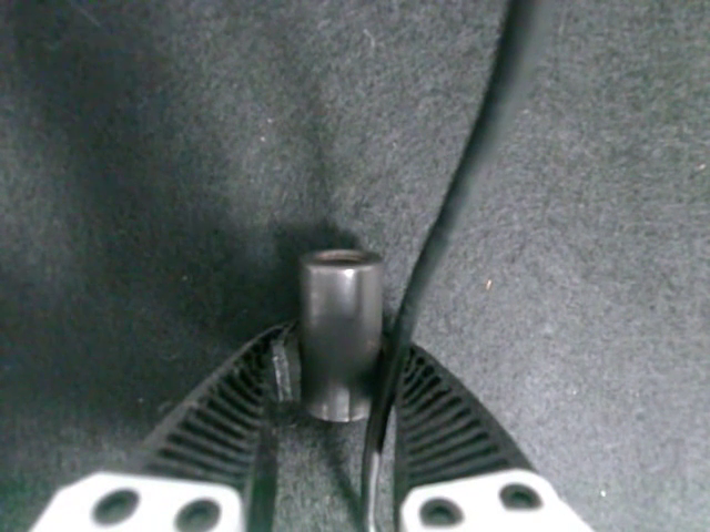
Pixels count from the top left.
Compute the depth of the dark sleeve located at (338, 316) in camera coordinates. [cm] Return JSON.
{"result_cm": 10.4}
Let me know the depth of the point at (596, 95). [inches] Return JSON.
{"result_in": 4.6}
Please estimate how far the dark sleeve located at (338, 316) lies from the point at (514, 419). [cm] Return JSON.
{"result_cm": 5.6}
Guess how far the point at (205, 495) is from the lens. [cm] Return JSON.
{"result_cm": 7.5}
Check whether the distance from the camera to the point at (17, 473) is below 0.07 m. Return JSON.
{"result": false}
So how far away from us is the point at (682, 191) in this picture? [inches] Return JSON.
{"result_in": 4.7}
